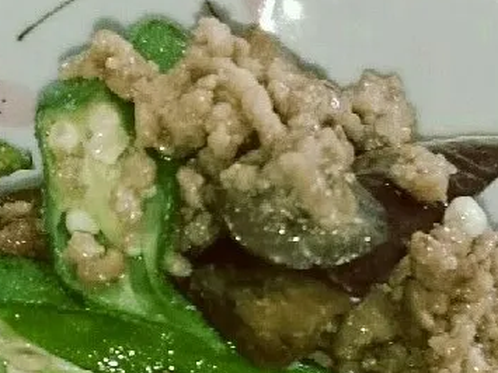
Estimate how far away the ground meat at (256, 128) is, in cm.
25.8
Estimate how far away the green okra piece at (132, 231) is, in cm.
25.6
